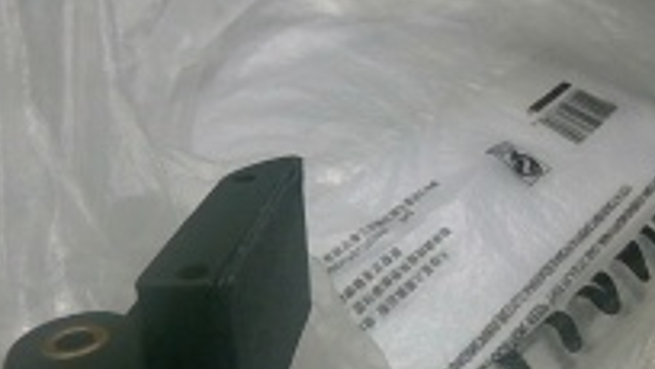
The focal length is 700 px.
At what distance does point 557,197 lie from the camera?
24.1 cm

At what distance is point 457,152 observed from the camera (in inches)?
10.13

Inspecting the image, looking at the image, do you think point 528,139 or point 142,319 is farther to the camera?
point 528,139

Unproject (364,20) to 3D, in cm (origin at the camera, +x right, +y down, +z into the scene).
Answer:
(1.8, -7.4, 32.5)

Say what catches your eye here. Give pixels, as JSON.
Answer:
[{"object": "clear plastic bag", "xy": [457, 213]}]

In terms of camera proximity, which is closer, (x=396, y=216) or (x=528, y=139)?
(x=396, y=216)

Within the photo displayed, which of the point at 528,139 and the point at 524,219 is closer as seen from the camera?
the point at 524,219

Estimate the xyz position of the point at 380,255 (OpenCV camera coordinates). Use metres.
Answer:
(0.017, 0.022, 0.218)

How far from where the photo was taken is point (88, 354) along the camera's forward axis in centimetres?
7.7

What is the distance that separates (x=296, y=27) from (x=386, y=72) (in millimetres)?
49

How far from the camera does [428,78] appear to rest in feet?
0.960

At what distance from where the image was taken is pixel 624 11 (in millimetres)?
298

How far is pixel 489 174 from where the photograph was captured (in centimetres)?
24.8

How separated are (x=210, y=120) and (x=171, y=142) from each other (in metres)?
0.019

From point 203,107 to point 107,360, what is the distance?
20.3 cm

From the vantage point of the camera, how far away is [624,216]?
0.235 metres

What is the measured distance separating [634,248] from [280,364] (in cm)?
11.3

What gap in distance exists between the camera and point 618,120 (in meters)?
0.278
